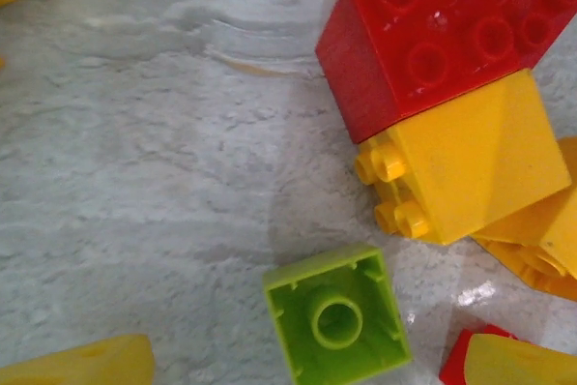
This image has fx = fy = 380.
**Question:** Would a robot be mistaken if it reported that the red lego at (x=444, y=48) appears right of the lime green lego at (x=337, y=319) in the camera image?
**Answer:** no

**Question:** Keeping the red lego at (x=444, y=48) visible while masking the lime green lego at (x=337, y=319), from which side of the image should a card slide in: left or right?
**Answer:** left

